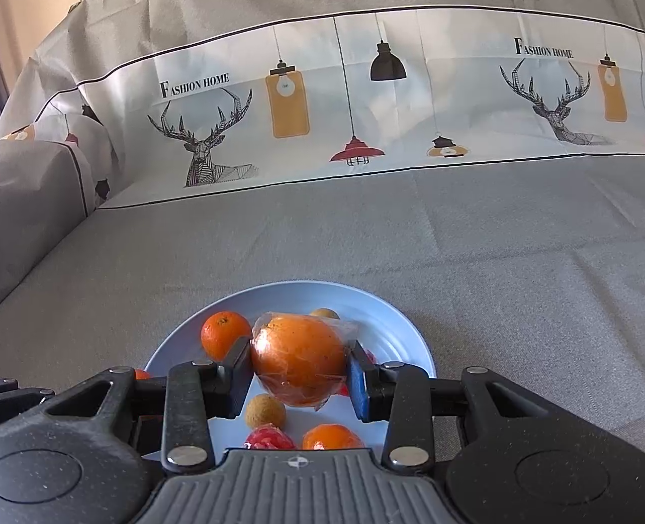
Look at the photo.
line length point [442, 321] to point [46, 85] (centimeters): 81.4
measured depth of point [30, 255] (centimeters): 39.9
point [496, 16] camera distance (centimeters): 48.5
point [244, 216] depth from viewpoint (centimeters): 46.7
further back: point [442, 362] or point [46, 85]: point [46, 85]
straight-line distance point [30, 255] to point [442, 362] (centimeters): 50.7
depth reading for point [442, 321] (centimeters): 28.5
